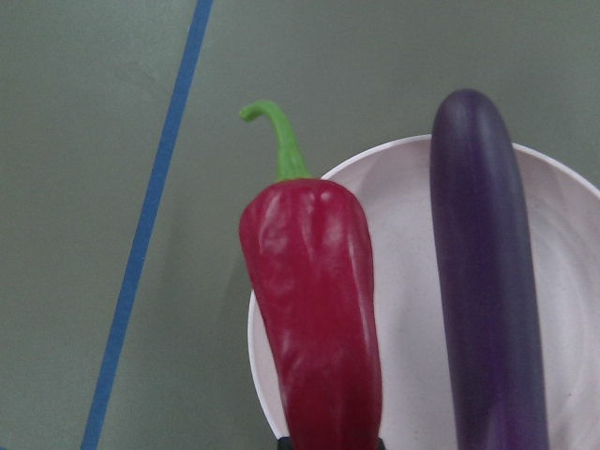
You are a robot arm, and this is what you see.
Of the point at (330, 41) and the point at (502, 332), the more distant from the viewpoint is the point at (330, 41).
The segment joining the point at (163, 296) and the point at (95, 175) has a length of 8.9 centimetres.
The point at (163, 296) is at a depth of 26.3 centimetres.
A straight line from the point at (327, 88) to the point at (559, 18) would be 13.5 centimetres long.
